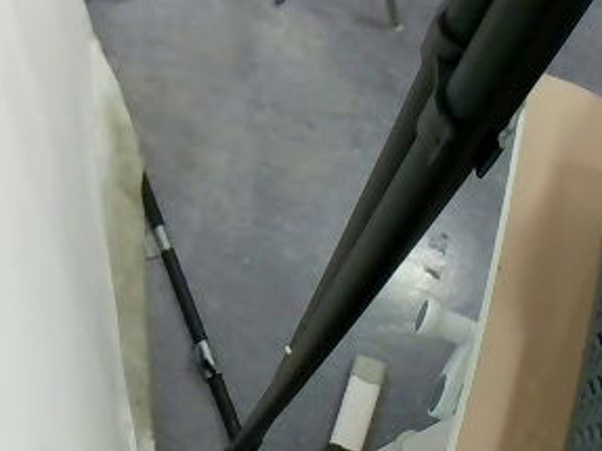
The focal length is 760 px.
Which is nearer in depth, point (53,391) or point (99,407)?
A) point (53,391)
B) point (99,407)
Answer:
A) point (53,391)
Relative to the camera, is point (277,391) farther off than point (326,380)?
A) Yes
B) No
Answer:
B) No
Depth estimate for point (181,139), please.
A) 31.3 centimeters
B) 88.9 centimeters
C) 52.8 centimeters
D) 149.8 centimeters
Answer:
D) 149.8 centimeters
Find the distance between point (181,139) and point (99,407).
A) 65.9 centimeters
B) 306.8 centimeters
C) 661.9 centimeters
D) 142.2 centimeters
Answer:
A) 65.9 centimeters
